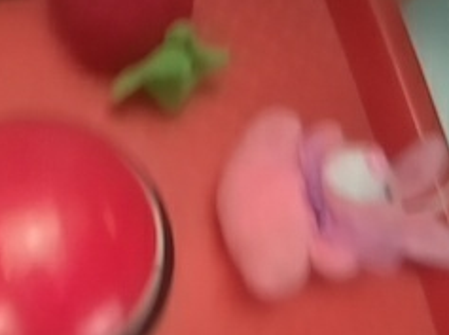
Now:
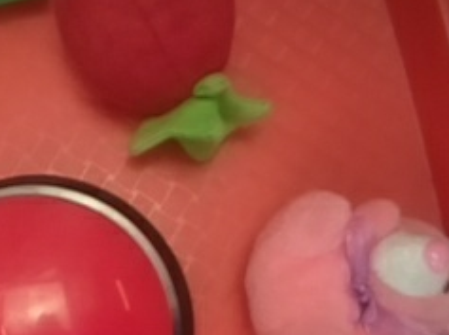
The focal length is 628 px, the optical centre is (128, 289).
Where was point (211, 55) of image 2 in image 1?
[178, 9]
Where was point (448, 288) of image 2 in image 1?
[389, 195]
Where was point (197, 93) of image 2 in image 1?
[168, 40]
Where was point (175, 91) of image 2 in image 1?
[150, 39]
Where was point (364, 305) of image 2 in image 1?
[320, 214]
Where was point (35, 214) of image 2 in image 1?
[32, 139]
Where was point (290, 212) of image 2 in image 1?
[252, 133]
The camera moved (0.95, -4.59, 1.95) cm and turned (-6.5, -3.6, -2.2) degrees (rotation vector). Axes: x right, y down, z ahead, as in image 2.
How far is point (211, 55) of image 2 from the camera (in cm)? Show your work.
Match in image 1: (178, 9)
Lens distortion: small
Without the rotation = (178, 9) rotated by (6.5, 3.6, 2.2) degrees = (235, -81)
Parallax in y = -81 - 55 = -136 px
Pixels from centre = -81 - 289 = -370 px
Depth = (focal length * move down - pixels from centre * move ahead) / parallax = (628 * (-4.59) - (-370) * 1.95) / (-136) = (-2882.52 - (-721.5)) / (-136) = -2161.02 / (-136) = 15.9 cm
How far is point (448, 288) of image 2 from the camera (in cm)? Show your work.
Match in image 1: (389, 195)
Lens distortion: too large to triangulate
Depth by eye: about 15.5 cm
